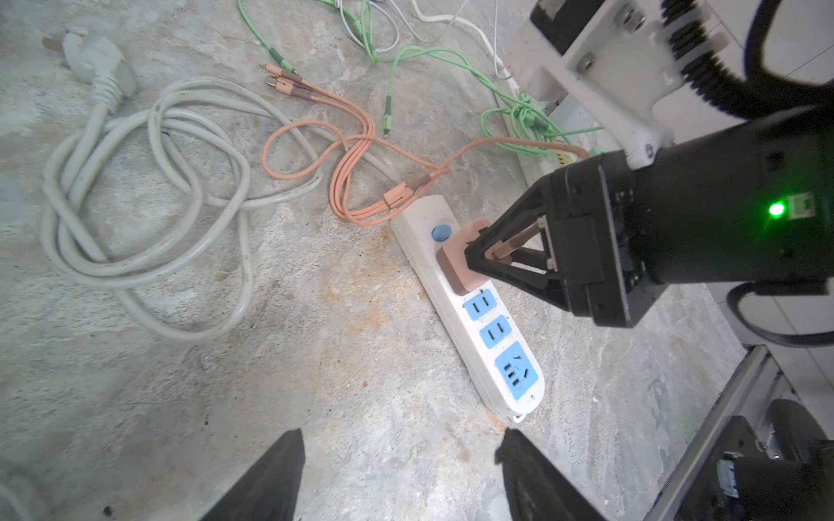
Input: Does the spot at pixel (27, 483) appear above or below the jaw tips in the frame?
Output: below
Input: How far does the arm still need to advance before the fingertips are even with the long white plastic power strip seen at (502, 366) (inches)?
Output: 4.5 inches
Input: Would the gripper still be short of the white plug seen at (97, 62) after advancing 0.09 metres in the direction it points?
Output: yes
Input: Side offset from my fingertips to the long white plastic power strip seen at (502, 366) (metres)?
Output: right by 0.077 metres
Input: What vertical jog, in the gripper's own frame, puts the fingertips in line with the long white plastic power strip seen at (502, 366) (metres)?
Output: down by 0.080 metres
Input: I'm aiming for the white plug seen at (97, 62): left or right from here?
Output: left
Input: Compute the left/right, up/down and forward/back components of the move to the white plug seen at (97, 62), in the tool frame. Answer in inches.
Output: left by 8.0 inches, up by 4.6 inches, forward by 6.7 inches
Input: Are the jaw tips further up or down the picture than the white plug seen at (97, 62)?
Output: down
